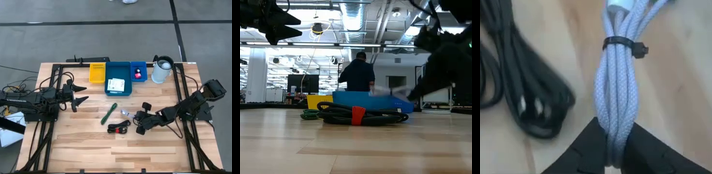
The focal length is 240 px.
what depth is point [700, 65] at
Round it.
19 cm.
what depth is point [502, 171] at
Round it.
14 cm.
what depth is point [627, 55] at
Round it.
10 cm.
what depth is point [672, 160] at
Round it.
7 cm.
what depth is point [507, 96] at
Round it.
14 cm.
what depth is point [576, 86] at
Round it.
17 cm.
